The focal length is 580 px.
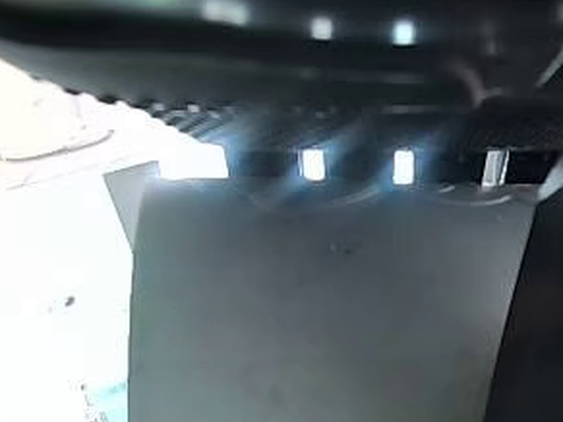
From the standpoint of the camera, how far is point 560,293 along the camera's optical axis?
5.1cm

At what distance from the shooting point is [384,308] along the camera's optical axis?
7.3 centimetres

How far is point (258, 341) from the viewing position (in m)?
0.074

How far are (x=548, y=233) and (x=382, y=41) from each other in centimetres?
2.4

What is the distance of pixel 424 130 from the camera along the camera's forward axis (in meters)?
0.065

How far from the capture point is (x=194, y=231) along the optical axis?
7.9 cm

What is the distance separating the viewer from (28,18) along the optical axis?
0.055m

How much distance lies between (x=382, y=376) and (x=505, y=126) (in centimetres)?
3.4

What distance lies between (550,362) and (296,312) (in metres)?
0.033

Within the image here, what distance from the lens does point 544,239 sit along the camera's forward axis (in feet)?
0.181

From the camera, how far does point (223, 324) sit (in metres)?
0.075

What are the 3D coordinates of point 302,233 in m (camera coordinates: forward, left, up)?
(0.077, -0.003, -0.003)

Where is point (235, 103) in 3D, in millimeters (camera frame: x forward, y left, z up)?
(63, 4, 11)

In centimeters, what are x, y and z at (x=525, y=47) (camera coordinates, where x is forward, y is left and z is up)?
(4.8, -2.0, 1.4)

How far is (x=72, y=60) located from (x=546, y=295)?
0.049 metres

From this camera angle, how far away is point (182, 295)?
7.7 centimetres
